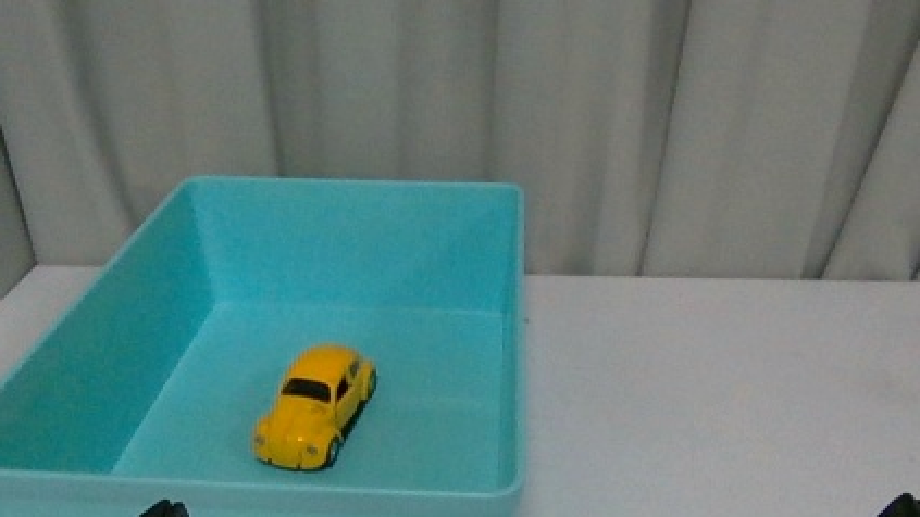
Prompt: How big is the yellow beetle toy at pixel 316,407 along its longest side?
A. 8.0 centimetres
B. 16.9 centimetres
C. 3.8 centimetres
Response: A.

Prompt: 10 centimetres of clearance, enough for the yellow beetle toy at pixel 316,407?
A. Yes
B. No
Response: A.

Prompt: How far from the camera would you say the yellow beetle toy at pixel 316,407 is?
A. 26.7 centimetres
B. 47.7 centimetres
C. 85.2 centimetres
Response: B.

